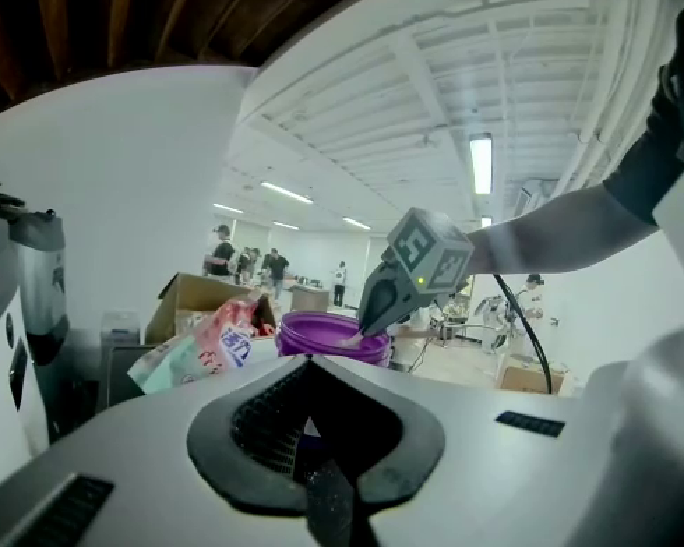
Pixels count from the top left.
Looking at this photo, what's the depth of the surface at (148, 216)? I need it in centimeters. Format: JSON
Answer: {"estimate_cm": 87.5}
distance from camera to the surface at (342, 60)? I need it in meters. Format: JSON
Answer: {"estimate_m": 0.966}
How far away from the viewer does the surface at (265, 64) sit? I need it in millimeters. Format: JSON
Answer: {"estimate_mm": 1044}
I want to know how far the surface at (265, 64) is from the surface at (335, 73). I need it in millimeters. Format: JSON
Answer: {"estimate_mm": 572}
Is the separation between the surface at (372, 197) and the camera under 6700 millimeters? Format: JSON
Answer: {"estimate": true}
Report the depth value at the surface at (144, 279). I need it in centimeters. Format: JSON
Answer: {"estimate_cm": 92.4}
